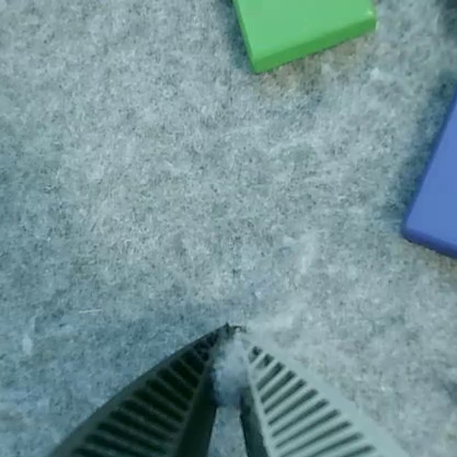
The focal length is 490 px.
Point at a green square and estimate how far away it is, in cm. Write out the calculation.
Location: (283, 30)
Edges: (243, 36), (358, 36)
Size in the image = 358 - 243 = 115 px
Physical size: about 3.1 cm
Distance from the camera = focal length * physical size / size in the image = 490 * 3.1 / 115 = 13.2 cm
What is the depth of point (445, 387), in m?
0.124
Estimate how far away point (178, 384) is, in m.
0.106
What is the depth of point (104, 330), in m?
0.141
